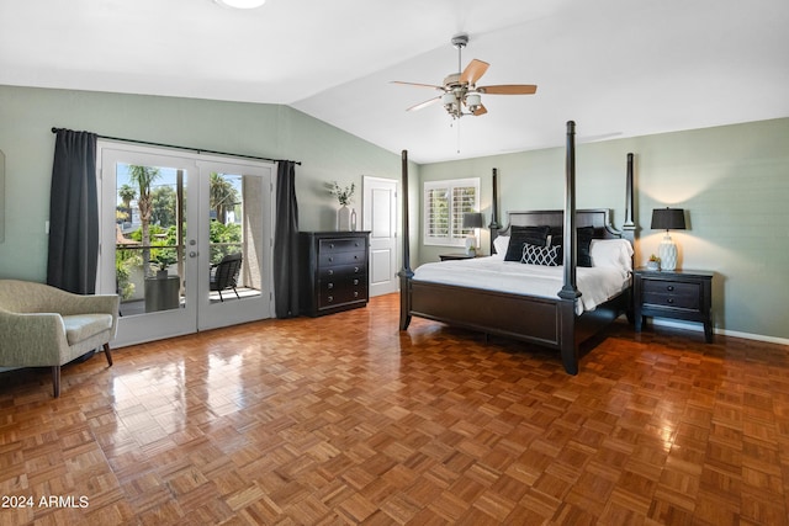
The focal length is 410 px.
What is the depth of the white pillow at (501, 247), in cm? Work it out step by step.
Endpoints: (506, 235), (501, 260)
Real span ≈ 36.1 cm
Apparent span = √((506 − 501)² + (260 − 235)²) = 25 px
Depth = focal length × real span ÷ apparent span = 410 × 36.1 ÷ 25 = 592.0 cm
